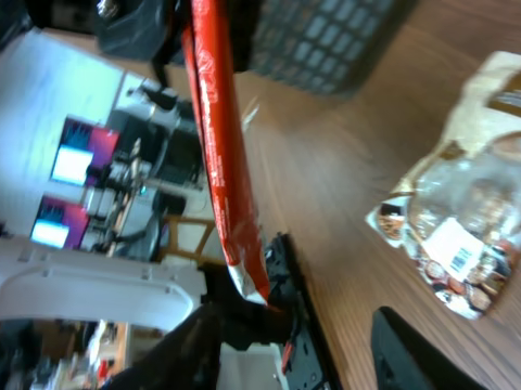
1. which way from the grey basket @ <320, 39> are the jaws in the image, right or left?
a) left b) right
a)
2. Advancing 88 cm: do the gripper fingertips pass the grey basket @ <320, 39>?
a) No b) Yes
b)
